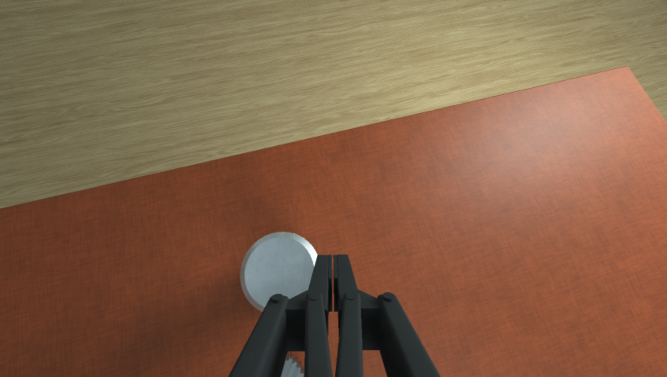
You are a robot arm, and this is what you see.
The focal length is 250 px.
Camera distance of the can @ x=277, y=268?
0.165 m

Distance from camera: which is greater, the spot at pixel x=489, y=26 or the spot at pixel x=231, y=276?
The spot at pixel x=489, y=26

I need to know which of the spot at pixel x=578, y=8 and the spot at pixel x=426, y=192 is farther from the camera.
The spot at pixel x=578, y=8

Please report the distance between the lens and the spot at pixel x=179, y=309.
0.275 m

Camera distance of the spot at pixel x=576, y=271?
0.309 m

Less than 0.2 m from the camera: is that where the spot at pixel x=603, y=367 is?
No

